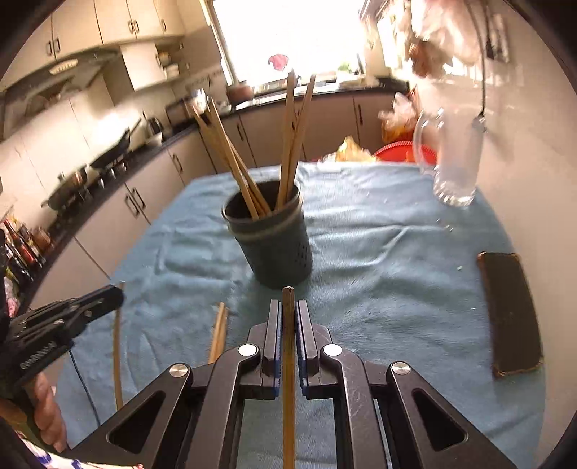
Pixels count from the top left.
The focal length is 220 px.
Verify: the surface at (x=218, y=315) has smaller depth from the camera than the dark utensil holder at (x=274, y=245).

no

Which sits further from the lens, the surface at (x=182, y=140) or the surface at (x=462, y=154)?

surface at (x=182, y=140)

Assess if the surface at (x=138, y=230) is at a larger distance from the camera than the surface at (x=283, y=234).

yes

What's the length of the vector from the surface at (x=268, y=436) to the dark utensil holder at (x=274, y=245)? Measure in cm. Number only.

18.2

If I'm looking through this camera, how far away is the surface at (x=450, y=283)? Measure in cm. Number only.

20.2

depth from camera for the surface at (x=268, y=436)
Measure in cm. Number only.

14.4

